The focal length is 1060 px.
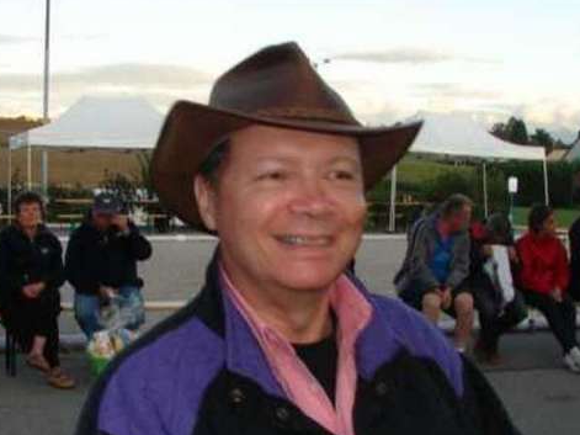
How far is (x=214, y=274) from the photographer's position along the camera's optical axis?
2000 mm

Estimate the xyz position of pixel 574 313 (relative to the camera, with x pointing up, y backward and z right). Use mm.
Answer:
(-861, -9570, 2549)

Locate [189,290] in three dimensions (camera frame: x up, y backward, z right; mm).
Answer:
(-922, -13392, -1282)

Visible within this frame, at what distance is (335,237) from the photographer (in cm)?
202

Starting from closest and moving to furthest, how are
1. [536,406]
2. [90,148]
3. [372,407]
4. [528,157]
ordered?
[372,407] < [536,406] < [90,148] < [528,157]

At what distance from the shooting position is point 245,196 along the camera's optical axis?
2008mm

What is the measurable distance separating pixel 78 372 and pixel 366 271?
8473 mm

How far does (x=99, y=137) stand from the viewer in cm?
1782

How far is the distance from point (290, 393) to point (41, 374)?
22.9 feet

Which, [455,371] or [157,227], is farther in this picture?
[157,227]

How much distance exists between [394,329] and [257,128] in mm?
476

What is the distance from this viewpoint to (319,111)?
6.52ft

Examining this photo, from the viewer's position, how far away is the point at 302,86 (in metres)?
2.00

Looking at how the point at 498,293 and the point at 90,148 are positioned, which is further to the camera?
the point at 90,148

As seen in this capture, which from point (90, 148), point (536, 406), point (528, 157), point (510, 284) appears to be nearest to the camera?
point (536, 406)

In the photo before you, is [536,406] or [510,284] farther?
[510,284]

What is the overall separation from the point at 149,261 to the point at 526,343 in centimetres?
821

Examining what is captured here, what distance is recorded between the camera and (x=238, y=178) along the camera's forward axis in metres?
2.02

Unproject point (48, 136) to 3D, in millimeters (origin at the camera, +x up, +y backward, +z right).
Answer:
(1385, -17883, -4114)

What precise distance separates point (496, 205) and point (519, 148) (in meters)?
12.9

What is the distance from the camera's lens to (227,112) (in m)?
1.93

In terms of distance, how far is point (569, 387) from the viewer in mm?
8581

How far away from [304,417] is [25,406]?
19.9 ft
